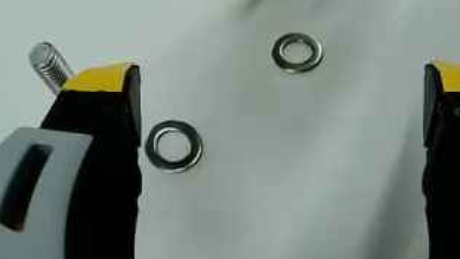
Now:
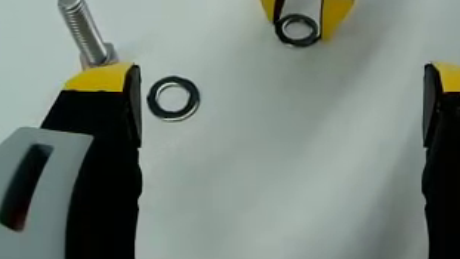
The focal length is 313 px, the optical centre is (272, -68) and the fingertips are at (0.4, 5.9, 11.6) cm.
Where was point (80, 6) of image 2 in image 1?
[54, 60]
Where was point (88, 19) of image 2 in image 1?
[63, 68]
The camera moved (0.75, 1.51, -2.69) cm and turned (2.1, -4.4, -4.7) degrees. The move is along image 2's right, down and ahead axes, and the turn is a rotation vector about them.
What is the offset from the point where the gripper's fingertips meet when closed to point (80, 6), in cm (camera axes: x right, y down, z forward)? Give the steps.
Same point in image 1: (54, 60)
Lens distortion: too large to triangulate
Estimated depth ≈ 16.4 cm
Right of the camera ≈ -11.9 cm
Down from the camera ≈ 4.6 cm
From the fingertips = (right, down, depth) - fingertips = (-11.9, 4.6, 16.4) - (0.4, 5.9, 11.6) = (-12.3, -1.3, 4.8) cm
Between the fingers? no
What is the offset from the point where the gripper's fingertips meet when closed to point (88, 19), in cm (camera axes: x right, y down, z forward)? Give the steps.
Same point in image 1: (63, 68)
Lens distortion: too large to triangulate
Estimated depth ≈ 17.1 cm
Right of the camera ≈ -11.9 cm
Down from the camera ≈ 5.6 cm
From the fingertips = (right, down, depth) - fingertips = (-11.9, 5.6, 17.1) - (0.4, 5.9, 11.6) = (-12.3, -0.3, 5.5) cm
Between the fingers? no
